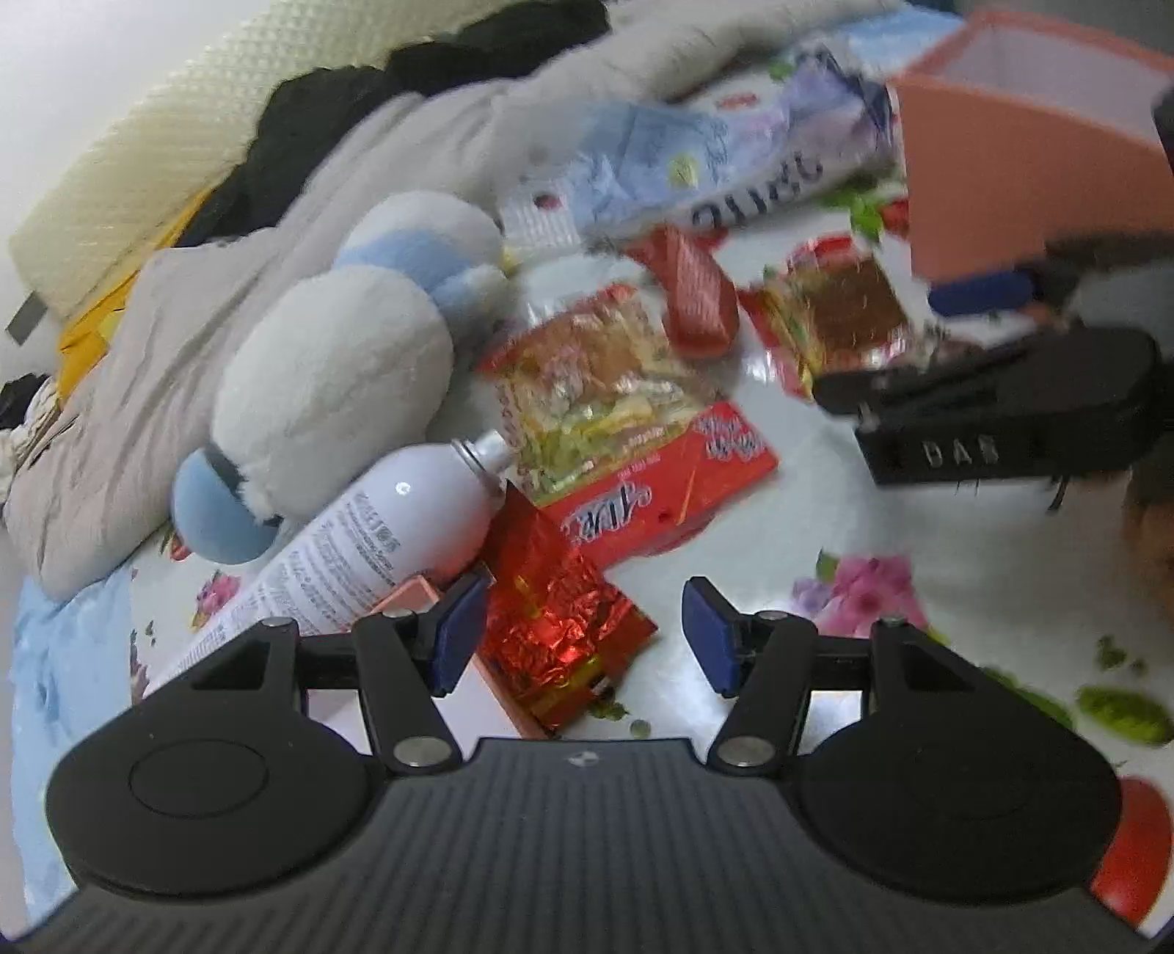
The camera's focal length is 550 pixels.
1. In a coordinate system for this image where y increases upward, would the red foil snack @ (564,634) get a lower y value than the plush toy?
yes
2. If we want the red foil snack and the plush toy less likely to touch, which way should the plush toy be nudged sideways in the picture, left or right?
left
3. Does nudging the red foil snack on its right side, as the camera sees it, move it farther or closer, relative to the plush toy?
closer
